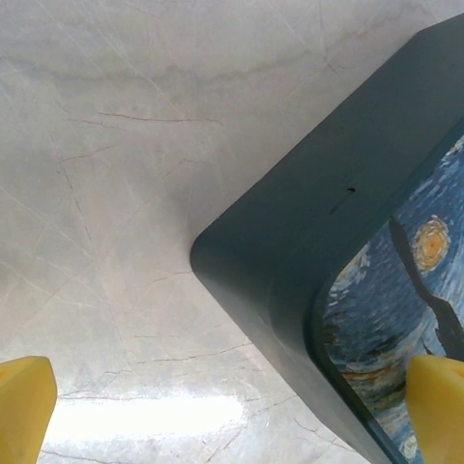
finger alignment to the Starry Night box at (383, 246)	right by 1.3 in, then up by 1.3 in
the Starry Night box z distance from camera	3.3 in
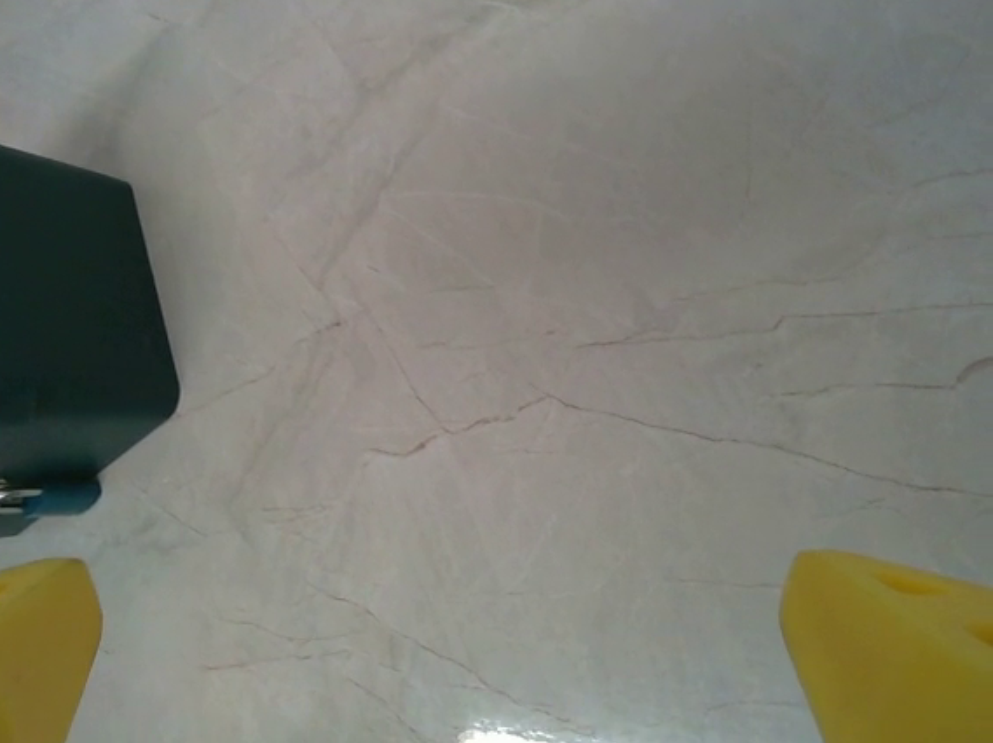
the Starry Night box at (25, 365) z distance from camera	9.5 in
